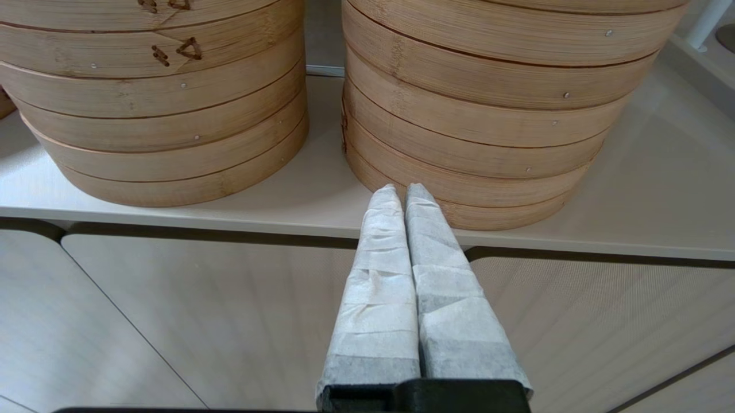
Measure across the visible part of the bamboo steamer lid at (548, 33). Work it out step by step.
Physical span ≈ 16.2 cm
Edges: (392, 29), (667, 37)
Span in the image = √((667 − 392)² + (37 − 29)²) = 275 px
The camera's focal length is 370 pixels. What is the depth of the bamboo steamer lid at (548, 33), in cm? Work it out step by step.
Distance = focal length × physical span ÷ span in the image = 370 × 16.2 ÷ 275 = 21.8 cm
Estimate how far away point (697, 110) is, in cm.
43.0
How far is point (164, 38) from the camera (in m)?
0.241
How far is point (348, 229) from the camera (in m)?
0.320
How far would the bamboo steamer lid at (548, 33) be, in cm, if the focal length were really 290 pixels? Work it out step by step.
Distance = focal length × physical span ÷ span in the image = 290 × 16.2 ÷ 275 = 17.1 cm
